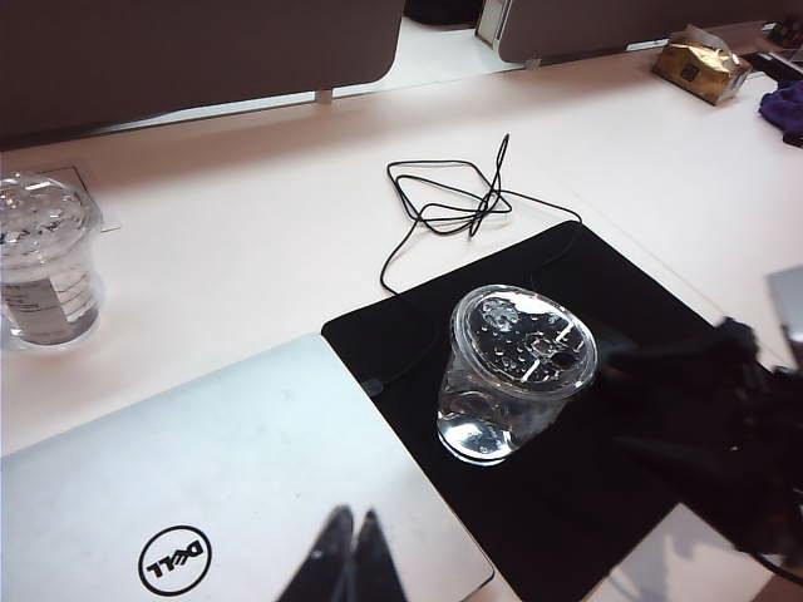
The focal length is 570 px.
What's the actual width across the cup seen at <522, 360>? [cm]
8.7
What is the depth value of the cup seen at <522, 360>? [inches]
14.1
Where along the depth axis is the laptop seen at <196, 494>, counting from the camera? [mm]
366
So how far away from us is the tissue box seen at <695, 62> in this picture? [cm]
99.8
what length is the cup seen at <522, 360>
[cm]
13.1
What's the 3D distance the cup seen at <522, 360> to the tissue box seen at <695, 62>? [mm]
894
